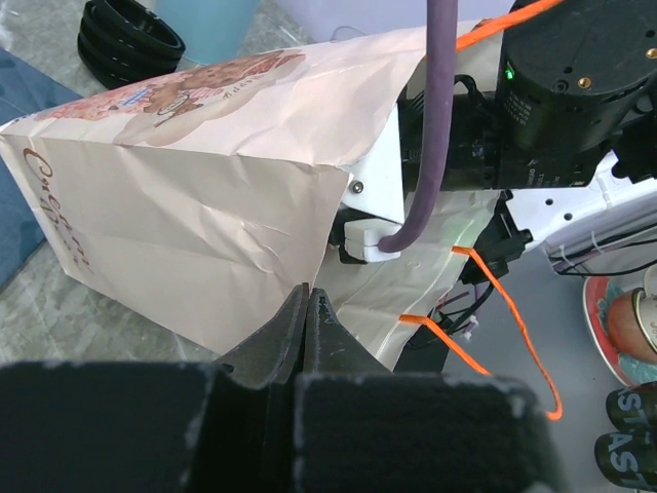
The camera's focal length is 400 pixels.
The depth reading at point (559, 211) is 38.0 cm.
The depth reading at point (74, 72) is 39.2 cm.
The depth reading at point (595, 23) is 13.7 cm.
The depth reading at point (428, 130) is 10.7 cm.
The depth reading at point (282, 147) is 14.2 cm.
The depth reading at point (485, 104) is 20.9 cm.
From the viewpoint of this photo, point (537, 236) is 38.4 cm away.
